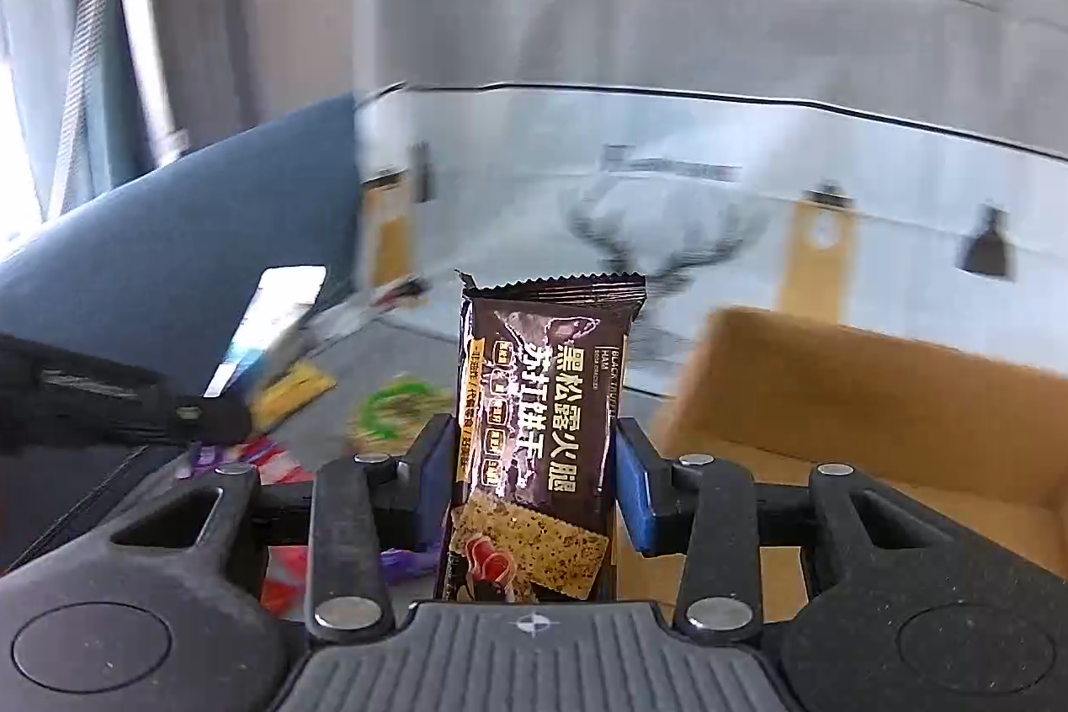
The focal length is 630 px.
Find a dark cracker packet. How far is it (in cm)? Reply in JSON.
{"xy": [543, 348], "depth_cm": 13.4}
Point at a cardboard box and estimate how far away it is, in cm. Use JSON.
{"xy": [1053, 464], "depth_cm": 28.5}
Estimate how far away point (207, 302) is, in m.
0.42
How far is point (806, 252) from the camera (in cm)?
53.1
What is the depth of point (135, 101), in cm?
75.1
